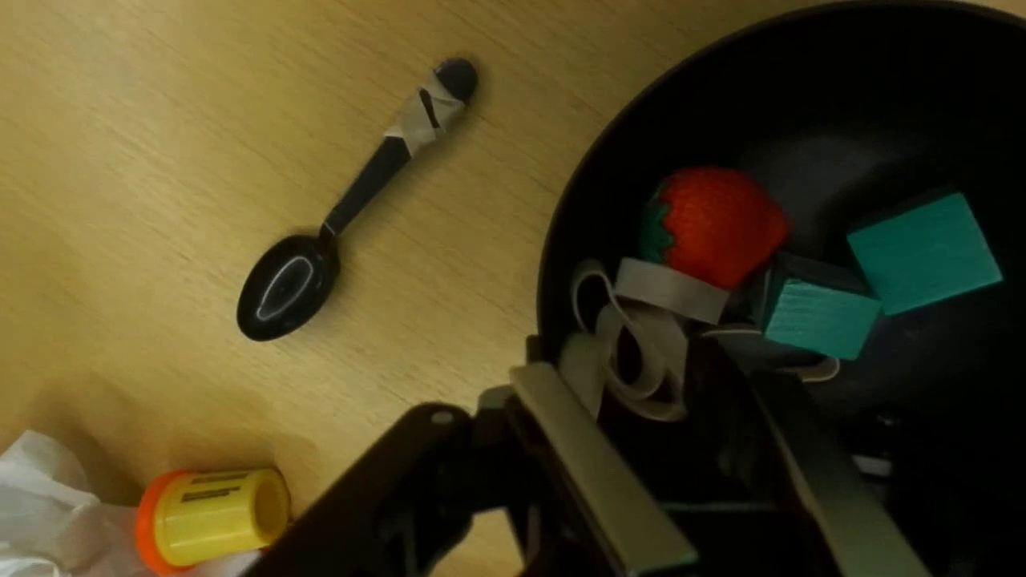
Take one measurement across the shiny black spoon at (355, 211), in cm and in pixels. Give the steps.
Actual size ~ 15.3 cm
Edges: (244, 333), (477, 80)
Apparent size = sqrt((477 - 244)**2 + (333 - 80)**2) = 344 px
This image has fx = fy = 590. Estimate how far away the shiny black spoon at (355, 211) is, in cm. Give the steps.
Depth = focal length * actual size / apparent size = 590 * 15.3 / 344 = 26.2 cm
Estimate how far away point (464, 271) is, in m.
0.260
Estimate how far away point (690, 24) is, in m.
0.212
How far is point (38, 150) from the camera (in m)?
0.280
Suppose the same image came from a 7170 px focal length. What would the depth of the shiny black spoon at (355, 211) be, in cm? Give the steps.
Depth = focal length * actual size / apparent size = 7170 * 15.3 / 344 = 318.9 cm
